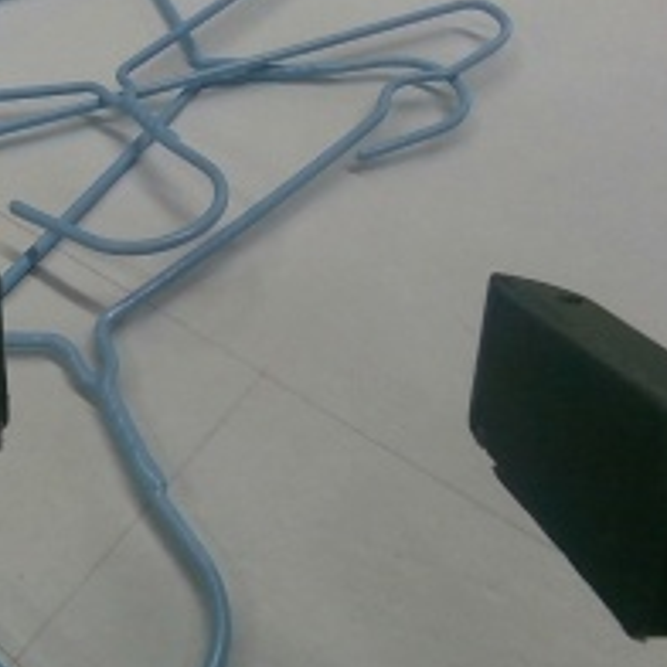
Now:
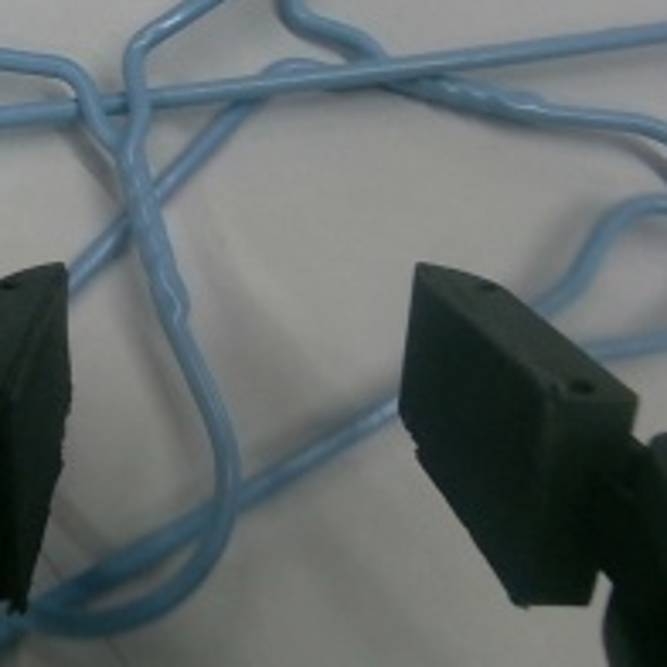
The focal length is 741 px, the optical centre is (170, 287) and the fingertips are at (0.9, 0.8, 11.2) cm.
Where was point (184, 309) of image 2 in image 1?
[181, 171]
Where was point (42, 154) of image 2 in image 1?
[81, 134]
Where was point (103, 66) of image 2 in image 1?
[108, 83]
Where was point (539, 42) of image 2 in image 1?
[324, 45]
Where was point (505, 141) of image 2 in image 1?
[325, 88]
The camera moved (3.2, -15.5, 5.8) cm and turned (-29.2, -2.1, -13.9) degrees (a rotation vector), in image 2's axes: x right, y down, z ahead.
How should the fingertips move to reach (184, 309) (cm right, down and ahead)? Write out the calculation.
Same point in image 1: (181, 171)
Lens distortion: small
Without the rotation = (181, 171) rotated by (29.2, 2.1, 13.9) degrees = (304, -278)
Parallax in y = -278 - 309 = -587 px
Pixels from centre = -278 - 287 = -565 px
Depth = (focal length * move down - pixels from centre * move ahead) / parallax = (741 * (-15.5) - (-565) * 5.8) / (-587) = (-11485.5 - (-3277)) / (-587) = -8208.5 / (-587) = 14.0 cm
Right of the camera = (x - centre x) * depth / focal length = (184 - 170) * 14.0 / 741 = 0.3 cm
Down from the camera = (y - centre y) * depth / focal length = (309 - 287) * 14.0 / 741 = 0.4 cm
Offset = (right, down, depth) - fingertips = (0.3, 0.4, 14.0) - (0.9, 0.8, 11.2) = (-0.6, -0.4, 2.8) cm
Between the fingers? no
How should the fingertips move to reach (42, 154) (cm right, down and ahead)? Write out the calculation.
Same point in image 1: (81, 134)
Lens distortion: small
Without the rotation = (81, 134) rotated by (29.2, 2.1, 13.9) degrees = (193, -370)
Parallax in y = -370 - 154 = -524 px
Pixels from centre = -370 - 287 = -657 px
Depth = (focal length * move down - pixels from centre * move ahead) / parallax = (741 * (-15.5) - (-657) * 5.8) / (-524) = (-11485.5 - (-3810.6)) / (-524) = -7674.9 / (-524) = 14.6 cm
Right of the camera = (x - centre x) * depth / focal length = (42 - 170) * 14.6 / 741 = -2.5 cm
Down from the camera = (y - centre y) * depth / focal length = (154 - 287) * 14.6 / 741 = -2.6 cm
Offset = (right, down, depth) - fingertips = (-2.5, -2.6, 14.6) - (0.9, 0.8, 11.2) = (-3.4, -3.4, 3.4) cm
Between the fingers? no
